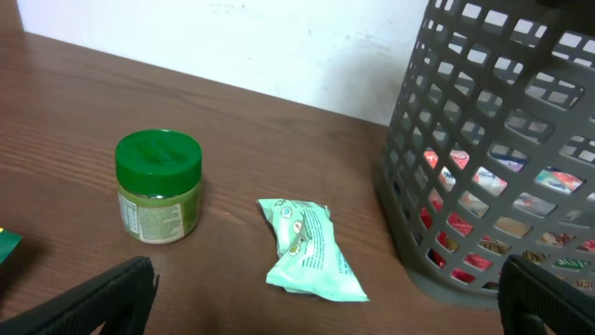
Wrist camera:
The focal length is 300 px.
Does the hand's line of travel pass the mint-green packet at a distance of 4 centimetres or less? -> no
How far does the camera sit from the mint-green packet (cm)? Roughly is fine. Tell me briefly. -> I'd say 25 centimetres.
For alignment with the green-lidded jar, would you move the gripper left or right? Tell me briefly. -> Hmm, left.
Robot self-check: advance 6.3 centimetres in gripper direction; still short of the green-lidded jar? -> yes
